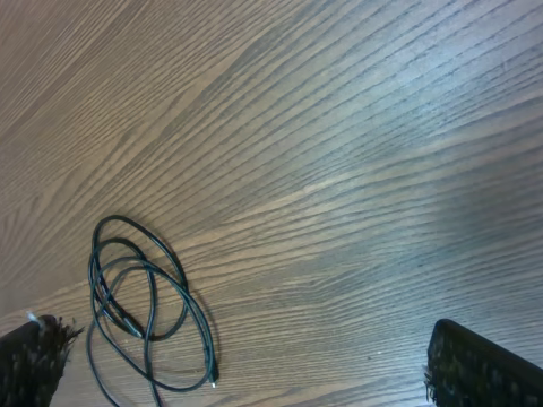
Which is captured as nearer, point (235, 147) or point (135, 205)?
point (235, 147)

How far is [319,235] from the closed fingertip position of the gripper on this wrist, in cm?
20.1

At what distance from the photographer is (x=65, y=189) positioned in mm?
411

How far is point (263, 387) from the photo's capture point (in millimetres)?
345

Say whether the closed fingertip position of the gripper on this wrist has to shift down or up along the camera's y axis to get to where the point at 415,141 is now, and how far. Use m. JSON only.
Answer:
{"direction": "up", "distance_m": 0.076}

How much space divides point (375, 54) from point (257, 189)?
13.3cm

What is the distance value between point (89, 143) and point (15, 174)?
0.15m

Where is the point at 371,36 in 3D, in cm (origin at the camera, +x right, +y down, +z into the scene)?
(6.6, -11.1, 24.7)

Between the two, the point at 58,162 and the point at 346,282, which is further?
the point at 58,162

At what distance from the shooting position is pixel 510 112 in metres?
0.22

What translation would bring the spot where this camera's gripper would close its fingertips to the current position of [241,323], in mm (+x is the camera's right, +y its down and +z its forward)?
(-23, 78, 247)

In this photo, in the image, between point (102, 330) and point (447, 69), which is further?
point (102, 330)

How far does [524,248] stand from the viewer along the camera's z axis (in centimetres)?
23.5

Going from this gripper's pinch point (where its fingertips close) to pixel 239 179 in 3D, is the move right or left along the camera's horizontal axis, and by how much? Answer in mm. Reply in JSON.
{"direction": "left", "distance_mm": 22}

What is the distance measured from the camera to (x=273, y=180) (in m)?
0.30

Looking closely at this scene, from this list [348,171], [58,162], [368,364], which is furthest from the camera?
[58,162]

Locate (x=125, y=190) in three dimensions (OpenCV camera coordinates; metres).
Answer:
(-0.151, -0.013, 0.371)

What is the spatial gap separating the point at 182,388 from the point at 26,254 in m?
0.28

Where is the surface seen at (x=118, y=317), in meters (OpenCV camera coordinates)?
(-0.177, 0.131, 0.413)

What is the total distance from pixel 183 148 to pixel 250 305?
155 mm

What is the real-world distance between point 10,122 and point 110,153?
0.568 ft

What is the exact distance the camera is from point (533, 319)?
241 mm

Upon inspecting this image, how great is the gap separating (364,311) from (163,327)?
0.22 metres

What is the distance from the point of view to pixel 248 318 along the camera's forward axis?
337 mm

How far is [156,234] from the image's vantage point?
0.36 meters

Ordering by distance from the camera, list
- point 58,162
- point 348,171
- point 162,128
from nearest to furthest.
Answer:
1. point 348,171
2. point 162,128
3. point 58,162

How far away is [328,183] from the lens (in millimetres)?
280
